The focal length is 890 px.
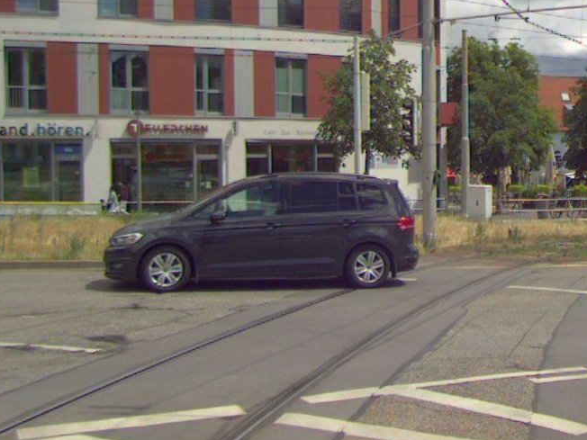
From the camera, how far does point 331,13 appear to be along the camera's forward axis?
42.9 m

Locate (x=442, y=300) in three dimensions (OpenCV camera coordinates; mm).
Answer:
(1938, 1015, 11493)

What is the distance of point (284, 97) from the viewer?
138 feet

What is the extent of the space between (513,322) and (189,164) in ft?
105

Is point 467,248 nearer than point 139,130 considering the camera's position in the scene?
Yes

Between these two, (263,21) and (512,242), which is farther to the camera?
(263,21)

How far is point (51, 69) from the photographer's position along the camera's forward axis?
39.5m

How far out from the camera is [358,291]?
12703 mm

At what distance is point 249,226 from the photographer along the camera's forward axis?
12.7m

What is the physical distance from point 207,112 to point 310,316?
31.6 meters

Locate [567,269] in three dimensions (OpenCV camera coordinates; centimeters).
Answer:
(495, 88, 1555)

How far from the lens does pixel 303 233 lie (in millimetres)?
12824

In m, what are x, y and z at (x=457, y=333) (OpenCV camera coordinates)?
(1.69, 1.13, 9.07)

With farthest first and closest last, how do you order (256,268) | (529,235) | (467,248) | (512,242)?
(529,235) → (512,242) → (467,248) → (256,268)

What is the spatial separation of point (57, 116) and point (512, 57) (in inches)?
1875

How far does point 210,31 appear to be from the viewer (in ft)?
133

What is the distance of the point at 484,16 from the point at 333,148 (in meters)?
20.7

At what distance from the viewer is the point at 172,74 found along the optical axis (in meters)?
40.4

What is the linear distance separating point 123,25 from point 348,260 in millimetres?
29382

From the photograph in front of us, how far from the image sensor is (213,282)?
1264 centimetres

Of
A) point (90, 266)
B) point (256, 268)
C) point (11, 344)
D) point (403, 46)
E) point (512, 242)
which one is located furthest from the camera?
point (403, 46)

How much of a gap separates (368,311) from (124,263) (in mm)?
6416

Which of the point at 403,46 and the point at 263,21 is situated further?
the point at 403,46
